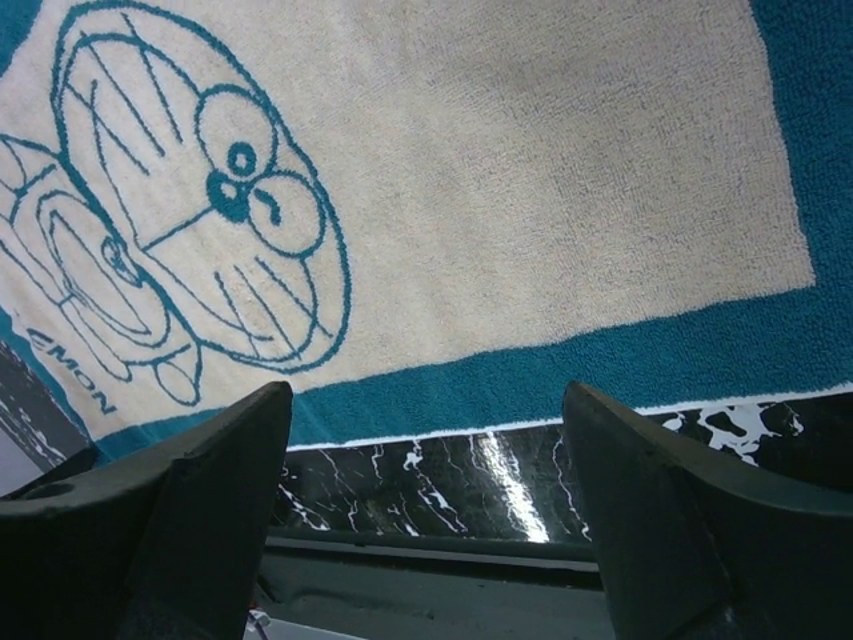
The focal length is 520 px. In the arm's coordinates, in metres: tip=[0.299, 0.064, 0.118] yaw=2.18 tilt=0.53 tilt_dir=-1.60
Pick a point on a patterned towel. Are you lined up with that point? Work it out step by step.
Patterned towel: pixel (431, 212)
Going straight down, the gripper lands at: (532, 251)
Gap right in the image ≈ -0.048 m
Gap up in the image ≈ 0.012 m
Image right, in the arm's axes = (cos(yaw), sin(yaw)) = (cos(2.18), sin(2.18)) = (-0.572, 0.820)
Image up, in the arm's axes = (-sin(yaw), cos(yaw)) = (-0.820, -0.572)
Move = gap right × image right + gap up × image up = -0.048 × (-0.572, 0.820) + 0.012 × (-0.820, -0.572) = (0.018, -0.046) m
New position = tip + move = (0.299, 0.064) + (0.018, -0.046) = (0.317, 0.018) m
Distance to move = √(0.018² + (-0.046)²) = 0.049 m
Lined up (within 0.02 m)? 0.049 ≥ 0.02, so no
